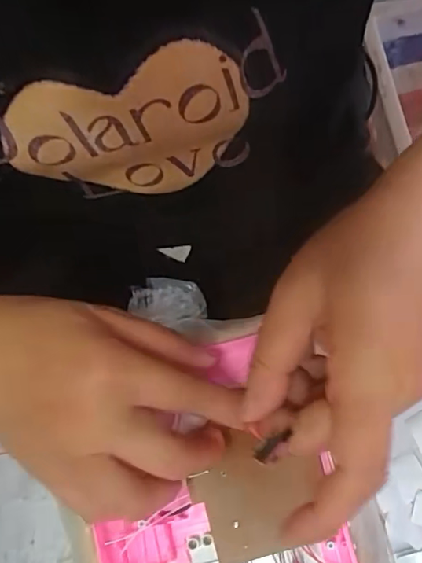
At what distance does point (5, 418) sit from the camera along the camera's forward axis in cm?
23.6

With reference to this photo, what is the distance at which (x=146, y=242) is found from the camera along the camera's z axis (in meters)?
0.395

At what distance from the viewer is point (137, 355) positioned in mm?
241

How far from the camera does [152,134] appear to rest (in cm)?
24.8

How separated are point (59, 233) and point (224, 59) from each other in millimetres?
190

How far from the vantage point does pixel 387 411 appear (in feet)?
0.531

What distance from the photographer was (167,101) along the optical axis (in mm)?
235

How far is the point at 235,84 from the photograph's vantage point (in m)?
0.237

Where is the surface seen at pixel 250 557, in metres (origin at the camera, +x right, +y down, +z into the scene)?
(0.020, 0.149, 0.244)

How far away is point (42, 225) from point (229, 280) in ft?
0.430

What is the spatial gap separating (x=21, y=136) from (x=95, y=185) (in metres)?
0.050

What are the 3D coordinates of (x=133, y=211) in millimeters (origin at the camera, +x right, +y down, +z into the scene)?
(-49, -43, 389)

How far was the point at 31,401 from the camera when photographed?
0.230 m

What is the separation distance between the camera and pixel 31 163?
0.251 metres

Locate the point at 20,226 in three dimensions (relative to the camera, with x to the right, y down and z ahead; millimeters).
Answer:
(-117, -28, 368)
